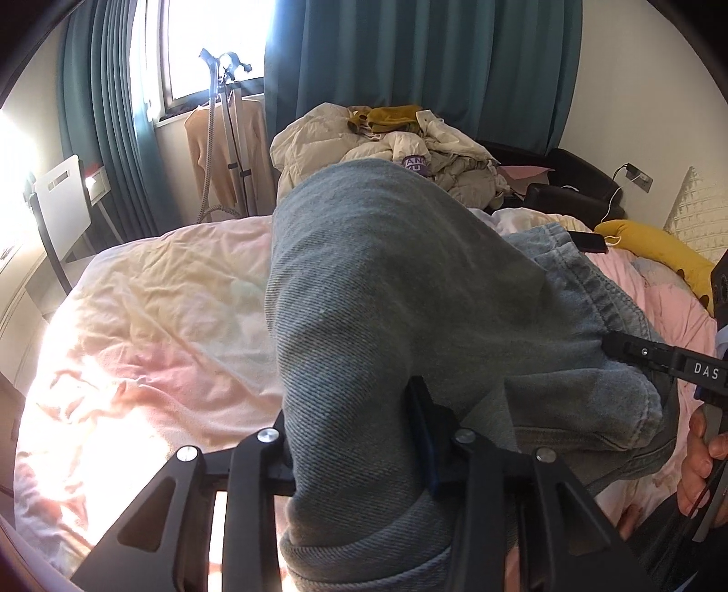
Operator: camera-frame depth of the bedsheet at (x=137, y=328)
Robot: 313 millimeters
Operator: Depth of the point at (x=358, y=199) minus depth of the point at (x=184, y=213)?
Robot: -1203 millimeters
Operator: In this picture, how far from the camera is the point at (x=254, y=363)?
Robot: 304 millimeters
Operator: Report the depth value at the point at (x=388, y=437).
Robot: 82 millimeters
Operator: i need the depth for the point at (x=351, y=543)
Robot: 61 millimeters
